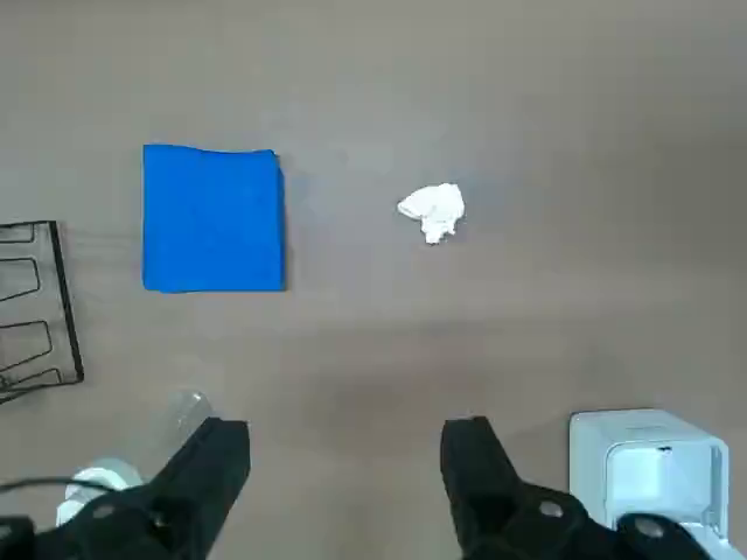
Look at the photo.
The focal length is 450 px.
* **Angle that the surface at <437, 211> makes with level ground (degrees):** 2°
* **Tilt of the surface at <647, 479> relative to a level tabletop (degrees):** 5°
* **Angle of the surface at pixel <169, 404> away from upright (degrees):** 90°
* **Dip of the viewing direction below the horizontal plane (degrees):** 85°
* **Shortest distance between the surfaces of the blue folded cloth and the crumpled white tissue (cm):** 15.2 centimetres
